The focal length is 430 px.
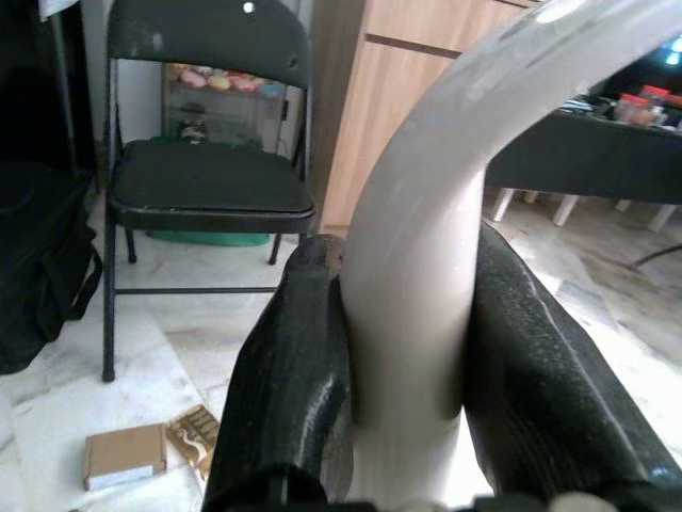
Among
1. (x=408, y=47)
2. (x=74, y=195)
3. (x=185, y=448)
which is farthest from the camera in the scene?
(x=408, y=47)

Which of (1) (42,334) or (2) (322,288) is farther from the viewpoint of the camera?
(1) (42,334)

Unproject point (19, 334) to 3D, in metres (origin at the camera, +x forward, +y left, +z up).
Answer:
(0.814, 0.635, -0.163)

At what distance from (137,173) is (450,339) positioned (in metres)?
0.86

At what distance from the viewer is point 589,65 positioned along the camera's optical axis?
64 mm

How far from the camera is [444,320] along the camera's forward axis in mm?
62

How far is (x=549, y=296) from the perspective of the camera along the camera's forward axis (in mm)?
64

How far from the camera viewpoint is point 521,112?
6.8 cm

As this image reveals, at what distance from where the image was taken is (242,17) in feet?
2.92

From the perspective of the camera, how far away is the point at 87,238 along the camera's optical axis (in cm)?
101.9

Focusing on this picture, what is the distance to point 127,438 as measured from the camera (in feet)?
2.46

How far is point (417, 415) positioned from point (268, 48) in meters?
0.98

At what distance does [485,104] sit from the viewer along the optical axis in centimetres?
6.8

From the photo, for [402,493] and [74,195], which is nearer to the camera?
[402,493]

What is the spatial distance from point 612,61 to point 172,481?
87.2 centimetres

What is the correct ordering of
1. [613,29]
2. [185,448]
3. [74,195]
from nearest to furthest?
[613,29] < [185,448] < [74,195]

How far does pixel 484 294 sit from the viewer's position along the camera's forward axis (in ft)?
0.21

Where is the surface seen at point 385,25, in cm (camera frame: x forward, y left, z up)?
(114.7, -10.6, 61.0)

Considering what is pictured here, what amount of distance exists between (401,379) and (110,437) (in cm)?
86.2

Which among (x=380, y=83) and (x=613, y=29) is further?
(x=380, y=83)

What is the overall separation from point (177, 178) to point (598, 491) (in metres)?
0.85

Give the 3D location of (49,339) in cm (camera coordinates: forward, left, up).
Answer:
(88.6, 62.7, -18.9)

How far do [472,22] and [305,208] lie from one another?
82.2 centimetres
